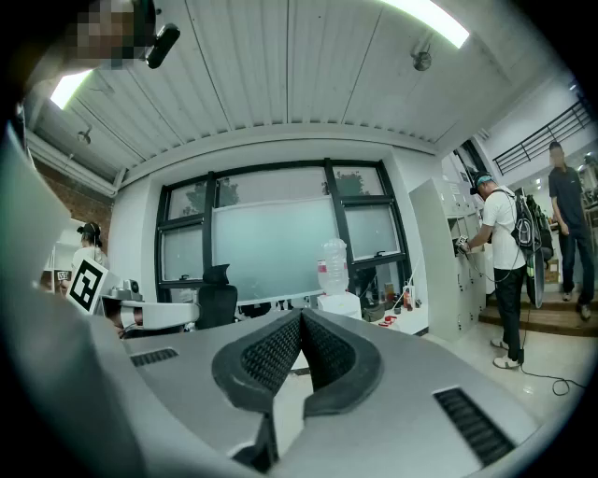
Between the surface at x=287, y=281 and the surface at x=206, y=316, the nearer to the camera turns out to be the surface at x=206, y=316.
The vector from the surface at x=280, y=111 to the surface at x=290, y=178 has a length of 3 ft.
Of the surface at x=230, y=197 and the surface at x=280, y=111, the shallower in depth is the surface at x=280, y=111.
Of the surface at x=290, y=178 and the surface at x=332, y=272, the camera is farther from the surface at x=290, y=178.
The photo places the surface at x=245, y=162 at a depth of 6 ft.
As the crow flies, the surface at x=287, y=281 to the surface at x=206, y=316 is 3 ft.
